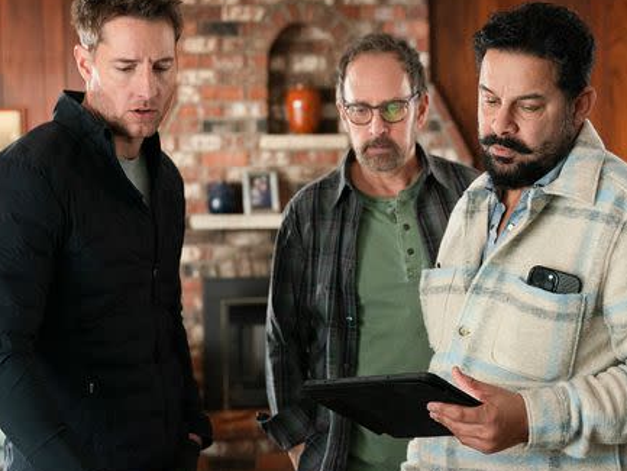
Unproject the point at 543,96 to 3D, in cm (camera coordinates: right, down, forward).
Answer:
(33, -20, 141)

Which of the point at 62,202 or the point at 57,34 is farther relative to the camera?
the point at 57,34

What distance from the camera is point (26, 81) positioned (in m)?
5.58

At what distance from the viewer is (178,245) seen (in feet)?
6.08

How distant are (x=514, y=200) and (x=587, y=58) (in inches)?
9.5

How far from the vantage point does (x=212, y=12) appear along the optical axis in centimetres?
536

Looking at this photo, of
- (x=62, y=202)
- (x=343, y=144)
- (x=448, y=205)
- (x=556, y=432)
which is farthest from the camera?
(x=343, y=144)

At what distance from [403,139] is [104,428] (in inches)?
35.1

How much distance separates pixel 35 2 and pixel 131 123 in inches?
168

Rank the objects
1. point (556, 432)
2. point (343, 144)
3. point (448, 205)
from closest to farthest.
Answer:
point (556, 432)
point (448, 205)
point (343, 144)

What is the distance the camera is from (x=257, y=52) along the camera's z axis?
5392mm

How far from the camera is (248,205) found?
5341 millimetres

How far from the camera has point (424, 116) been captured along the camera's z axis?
2206 mm

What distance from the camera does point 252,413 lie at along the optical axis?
5277 millimetres

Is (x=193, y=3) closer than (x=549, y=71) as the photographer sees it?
No

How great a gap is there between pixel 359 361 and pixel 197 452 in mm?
420

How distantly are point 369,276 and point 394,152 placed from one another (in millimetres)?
264

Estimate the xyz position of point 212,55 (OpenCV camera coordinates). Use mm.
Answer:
(-548, -971, 5356)

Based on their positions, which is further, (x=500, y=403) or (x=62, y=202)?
(x=62, y=202)

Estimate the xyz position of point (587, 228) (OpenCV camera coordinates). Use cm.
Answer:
(36, -1, 131)

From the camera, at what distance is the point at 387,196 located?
2.16 meters

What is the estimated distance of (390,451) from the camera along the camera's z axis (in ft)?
6.62

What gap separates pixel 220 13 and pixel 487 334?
4285mm
